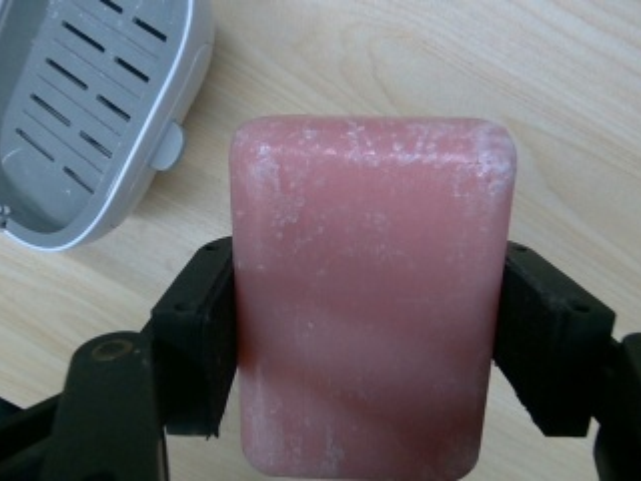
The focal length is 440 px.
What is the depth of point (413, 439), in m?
0.08
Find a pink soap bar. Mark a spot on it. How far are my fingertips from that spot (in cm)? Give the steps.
Where the fingertips would meet: pixel (358, 265), depth ≈ 11.2 cm
Pink soap bar: pixel (369, 197), depth ≈ 6.8 cm
Ahead = object depth − fingertip depth = 6.8 − 11.2 = -4.4 cm
Right of the fingertips ≈ -0.2 cm
Down from the fingertips ≈ -1.3 cm
Distance = √(ahead² + right² + down²) = √((-4.4)² + (-0.2)² + (-1.3)²) = 4.6 cm
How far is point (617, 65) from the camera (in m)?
0.19
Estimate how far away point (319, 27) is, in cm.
19.3
